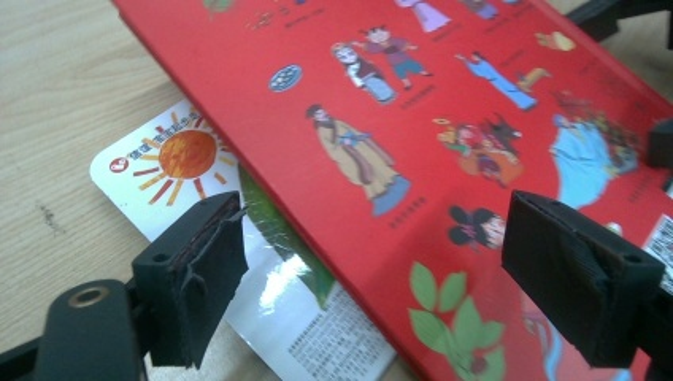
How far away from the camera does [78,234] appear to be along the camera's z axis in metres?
0.13

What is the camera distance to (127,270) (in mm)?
121

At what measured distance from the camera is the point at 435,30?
0.500 ft

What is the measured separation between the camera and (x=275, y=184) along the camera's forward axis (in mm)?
111

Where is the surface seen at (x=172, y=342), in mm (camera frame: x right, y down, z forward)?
(-31, 28, 64)

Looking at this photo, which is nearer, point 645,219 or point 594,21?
point 645,219

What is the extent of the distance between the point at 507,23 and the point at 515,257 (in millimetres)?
129

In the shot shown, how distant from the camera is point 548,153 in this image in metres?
0.14

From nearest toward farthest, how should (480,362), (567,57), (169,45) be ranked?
(480,362) → (169,45) → (567,57)

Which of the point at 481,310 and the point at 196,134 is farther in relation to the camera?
the point at 196,134

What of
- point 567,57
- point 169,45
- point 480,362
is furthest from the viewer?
point 567,57

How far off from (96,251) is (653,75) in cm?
30.2

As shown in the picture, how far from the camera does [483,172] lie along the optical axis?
0.13 m

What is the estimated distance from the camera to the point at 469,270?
4.35 inches

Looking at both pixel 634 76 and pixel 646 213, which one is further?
pixel 634 76

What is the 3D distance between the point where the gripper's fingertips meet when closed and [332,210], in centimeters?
1.1

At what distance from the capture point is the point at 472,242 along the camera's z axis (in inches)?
4.50

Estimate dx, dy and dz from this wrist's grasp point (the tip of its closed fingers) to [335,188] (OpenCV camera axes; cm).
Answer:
(-1.0, -0.8, 0.1)

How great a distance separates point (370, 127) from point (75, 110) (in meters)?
0.13

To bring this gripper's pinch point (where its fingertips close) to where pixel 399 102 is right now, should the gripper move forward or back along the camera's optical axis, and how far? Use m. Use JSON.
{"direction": "forward", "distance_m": 0.020}

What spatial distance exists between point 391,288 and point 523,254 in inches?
1.50

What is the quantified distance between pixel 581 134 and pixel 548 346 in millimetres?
95

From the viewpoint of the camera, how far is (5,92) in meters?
0.15

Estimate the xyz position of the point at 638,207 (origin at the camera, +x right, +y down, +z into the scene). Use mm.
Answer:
(117, 6, 133)

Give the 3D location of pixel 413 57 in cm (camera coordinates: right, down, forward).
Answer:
(3.2, -5.6, 14.4)

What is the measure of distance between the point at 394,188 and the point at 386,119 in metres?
0.03

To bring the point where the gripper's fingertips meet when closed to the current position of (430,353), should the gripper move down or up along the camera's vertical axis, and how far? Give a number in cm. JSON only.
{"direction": "down", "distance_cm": 4.0}
